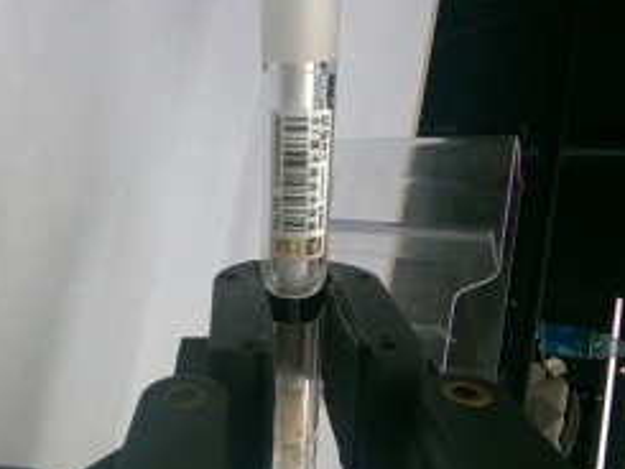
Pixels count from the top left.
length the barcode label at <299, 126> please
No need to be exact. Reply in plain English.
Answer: Lengthwise, the barcode label at <299, 126> comes in at around 2 cm.
